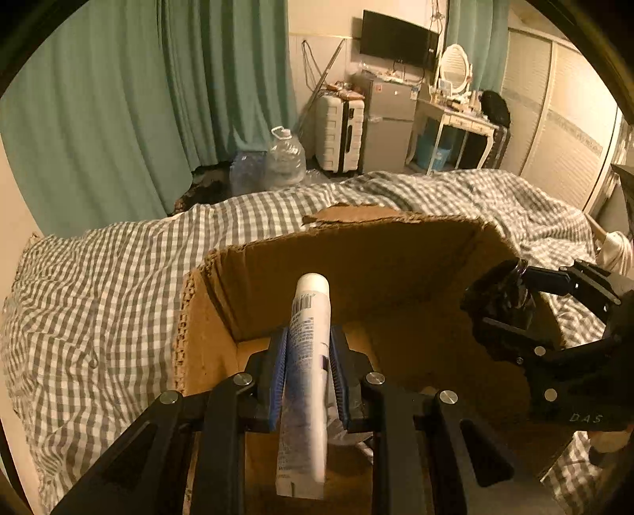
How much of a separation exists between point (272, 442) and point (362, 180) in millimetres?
512

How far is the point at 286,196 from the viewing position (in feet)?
1.39

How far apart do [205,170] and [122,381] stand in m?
2.03

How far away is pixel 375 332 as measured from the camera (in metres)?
0.28

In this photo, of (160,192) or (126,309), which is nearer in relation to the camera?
(126,309)

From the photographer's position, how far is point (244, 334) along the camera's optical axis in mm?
253

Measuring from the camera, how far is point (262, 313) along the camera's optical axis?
22.9 cm

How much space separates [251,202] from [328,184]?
0.568ft

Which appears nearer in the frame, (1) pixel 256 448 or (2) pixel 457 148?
(1) pixel 256 448

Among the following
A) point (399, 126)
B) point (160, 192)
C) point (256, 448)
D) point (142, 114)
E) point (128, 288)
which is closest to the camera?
point (256, 448)

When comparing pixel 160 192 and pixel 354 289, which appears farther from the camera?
pixel 160 192

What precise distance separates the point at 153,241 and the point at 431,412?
0.44 meters

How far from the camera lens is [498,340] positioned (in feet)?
0.35

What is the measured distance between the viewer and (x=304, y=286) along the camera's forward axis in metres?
0.13

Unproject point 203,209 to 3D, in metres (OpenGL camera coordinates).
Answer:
(-0.197, 0.117, -0.421)

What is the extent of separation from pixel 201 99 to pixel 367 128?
131.0 centimetres

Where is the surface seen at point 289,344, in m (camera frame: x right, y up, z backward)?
(-0.008, -0.033, -0.109)

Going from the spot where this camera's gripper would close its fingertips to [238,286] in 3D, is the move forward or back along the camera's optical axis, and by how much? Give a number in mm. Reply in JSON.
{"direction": "forward", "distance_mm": 58}

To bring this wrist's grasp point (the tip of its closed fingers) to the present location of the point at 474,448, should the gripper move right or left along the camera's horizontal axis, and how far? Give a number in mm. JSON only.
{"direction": "right", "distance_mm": 49}

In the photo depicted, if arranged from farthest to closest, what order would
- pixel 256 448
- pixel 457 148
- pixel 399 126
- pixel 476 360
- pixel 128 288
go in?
pixel 457 148 → pixel 399 126 → pixel 128 288 → pixel 476 360 → pixel 256 448

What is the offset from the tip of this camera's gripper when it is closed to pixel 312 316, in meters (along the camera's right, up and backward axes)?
(0.002, 0.013, 0.015)

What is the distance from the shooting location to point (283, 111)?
1.64 m

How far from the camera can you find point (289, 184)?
152.3 cm

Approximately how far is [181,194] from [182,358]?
5.901 feet

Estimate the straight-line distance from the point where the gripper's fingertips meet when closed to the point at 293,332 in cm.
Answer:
2.0

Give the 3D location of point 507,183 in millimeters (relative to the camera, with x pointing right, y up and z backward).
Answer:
(568, 252, -489)

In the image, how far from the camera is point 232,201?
0.44m
